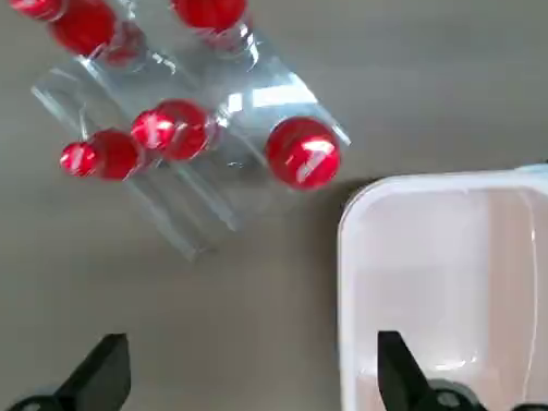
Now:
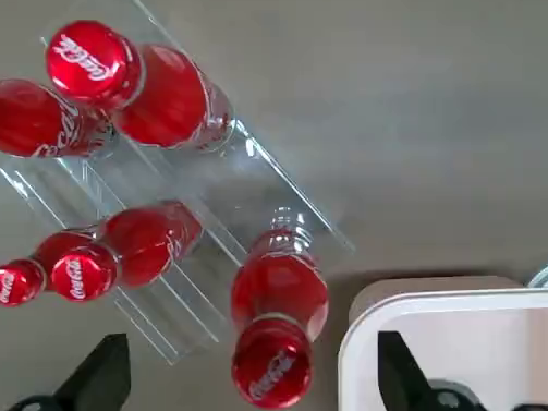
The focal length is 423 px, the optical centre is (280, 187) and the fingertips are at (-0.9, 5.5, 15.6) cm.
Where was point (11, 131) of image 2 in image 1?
[80, 30]
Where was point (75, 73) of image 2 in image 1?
out of view
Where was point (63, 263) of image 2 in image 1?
[141, 120]
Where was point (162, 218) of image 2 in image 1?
[201, 110]
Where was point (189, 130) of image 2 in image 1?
[233, 21]
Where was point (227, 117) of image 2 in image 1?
[250, 28]
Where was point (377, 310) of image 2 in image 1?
[371, 189]
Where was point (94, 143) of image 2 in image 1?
[132, 53]
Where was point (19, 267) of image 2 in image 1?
[85, 145]
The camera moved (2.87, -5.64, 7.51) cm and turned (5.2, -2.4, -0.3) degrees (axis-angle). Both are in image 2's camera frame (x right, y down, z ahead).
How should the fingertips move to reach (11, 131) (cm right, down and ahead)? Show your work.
Match in image 1: (80, 30)
Lens distortion: small
With the camera's turn undone = (80, 30) rotated by (-5.2, 2.4, 0.3) degrees = (107, 74)
Parallax in x = 107 - 11 = 96 px
Pixels from centre = 107 - 280 = -173 px
Depth = (focal length * move right - pixels from centre * move ahead) / parallax = (423 * 2.87 - (-173) * 7.51) / 96 = (1214.01 - (-1299.23)) / 96 = 2513.24 / 96 = 26.2 cm
Right of the camera ≈ -16.9 cm
Down from the camera ≈ -3.5 cm
Offset = (right, down, depth) - fingertips = (-16.9, -3.5, 26.2) - (-0.9, 5.5, 15.6) = (-16.0, -9.0, 10.6) cm
Between the fingers? no
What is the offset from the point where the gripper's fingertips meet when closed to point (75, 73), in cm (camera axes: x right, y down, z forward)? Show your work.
Match in image 1: out of view, so can't triangulate
Depth ≈ 14.1 cm
Right of the camera = (x - centre x) * depth / focal length = (75 - 280) * 14.1 / 423 = -6.8 cm
Down from the camera = (y - centre y) * depth / focal length = (73 - 187) * 14.1 / 423 = -3.8 cm
Offset = (right, down, depth) - fingertips = (-6.8, -3.8, 14.1) - (-0.9, 5.5, 15.6) = (-5.9, -9.3, -1.5) cm
Between the fingers? no
